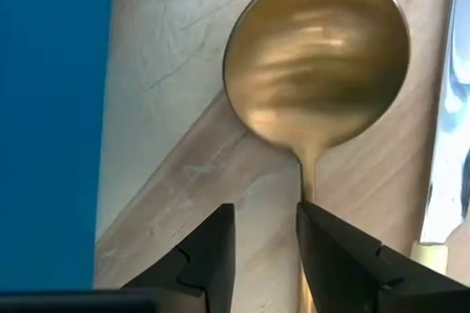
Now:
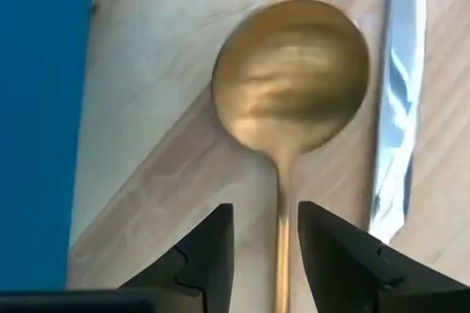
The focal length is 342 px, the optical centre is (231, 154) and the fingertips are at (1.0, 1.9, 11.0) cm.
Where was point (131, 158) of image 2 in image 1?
[159, 148]
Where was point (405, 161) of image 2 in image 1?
[464, 148]
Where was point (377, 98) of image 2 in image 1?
[438, 80]
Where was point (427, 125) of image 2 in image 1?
out of view
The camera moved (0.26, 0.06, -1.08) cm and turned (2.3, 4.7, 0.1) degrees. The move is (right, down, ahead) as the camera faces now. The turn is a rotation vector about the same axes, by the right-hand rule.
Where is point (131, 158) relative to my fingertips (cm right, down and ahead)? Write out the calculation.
Same point in image 1: (159, 148)
Lens distortion: small
Without the rotation = (159, 148) rotated by (-2.3, -4.7, -0.1) degrees = (129, 162)
Shift in y = 162 - 158 = 4 px, too small to triangulate
Estimated depth ≈ 11.6 cm
Right of the camera = (x - centre x) × depth / focal length = (131 - 231) × 11.6 / 342 = -3.4 cm
Down from the camera = (y - centre y) × depth / focal length = (158 - 154) × 11.6 / 342 = 0.1 cm
Offset = (right, down, depth) - fingertips = (-3.4, 0.1, 11.6) - (1.0, 1.9, 11.0) = (-4.4, -1.8, 0.6) cm
Between the fingers? maybe
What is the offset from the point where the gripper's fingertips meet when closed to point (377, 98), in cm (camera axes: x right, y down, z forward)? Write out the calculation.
Same point in image 1: (438, 80)
Lens distortion: small
Without the rotation = (438, 80) rotated by (-2.3, -4.7, -0.1) degrees = (400, 97)
Shift in x = 400 - 377 = 23 px
Pixels from centre = 400 - 231 = 169 px
Depth = (focal length × move right - pixels from centre × move ahead) / shift = (342 × 0.26 - 169 × (-1.08)) / 23 = (88.92 - (-182.52)) / 23 = 271.44 / 23 = 11.8 cm
Right of the camera = (x - centre x) × depth / focal length = (377 - 231) × 11.8 / 342 = 5.0 cm
Down from the camera = (y - centre y) × depth / focal length = (98 - 154) × 11.8 / 342 = -1.9 cm
Offset = (right, down, depth) - fingertips = (5.0, -1.9, 11.8) - (1.0, 1.9, 11.0) = (4.0, -3.8, 0.8) cm
Between the fingers? no
